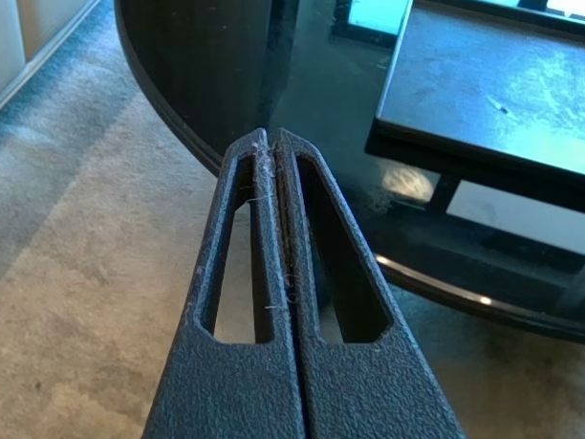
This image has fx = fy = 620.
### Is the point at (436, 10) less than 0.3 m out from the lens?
Nope.

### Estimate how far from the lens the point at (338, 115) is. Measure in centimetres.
Around 57.1 cm.

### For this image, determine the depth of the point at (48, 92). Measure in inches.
Around 47.5 in.

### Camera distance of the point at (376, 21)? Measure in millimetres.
Around 681 mm.

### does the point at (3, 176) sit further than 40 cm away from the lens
Yep.

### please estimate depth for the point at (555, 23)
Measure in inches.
Around 27.3 in.

